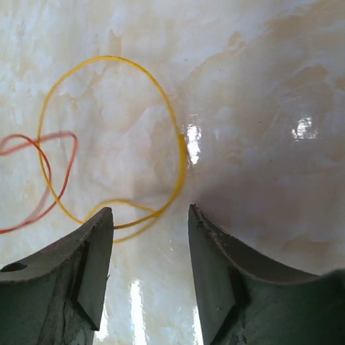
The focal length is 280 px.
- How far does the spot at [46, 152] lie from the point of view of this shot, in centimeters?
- 23 cm.
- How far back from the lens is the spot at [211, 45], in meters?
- 0.13 m.
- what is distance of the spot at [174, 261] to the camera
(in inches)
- 7 in.
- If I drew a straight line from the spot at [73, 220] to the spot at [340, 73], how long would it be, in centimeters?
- 20 cm.
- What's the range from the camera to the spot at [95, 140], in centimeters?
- 19 cm.
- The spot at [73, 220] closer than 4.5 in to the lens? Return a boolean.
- False
